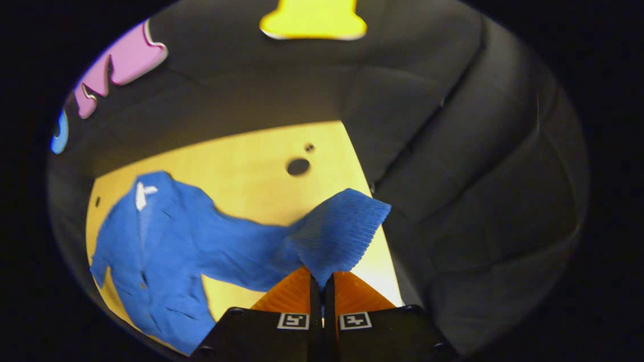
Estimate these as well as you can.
From this vantage point, how far off is point (x=306, y=168)?
=> 39.7 centimetres
So how far away from us is point (x=241, y=233) in this picture?
=> 30.3 centimetres
Depth estimate for point (x=317, y=175), please.
=> 38.8 centimetres
At what distance from the camera does point (x=299, y=284) appear?
=> 9.8 centimetres
How far into the scene is point (x=407, y=89), counting from the camera?
=> 35.9 centimetres
Depth to point (x=408, y=200), please.
=> 70.6 centimetres
Based on this photo, what's the distance between point (x=241, y=233) and point (x=299, y=284)?
=> 24.9 centimetres
Tell me how far into the scene point (x=184, y=260) sits, measured from the camera.
=> 25.2 centimetres
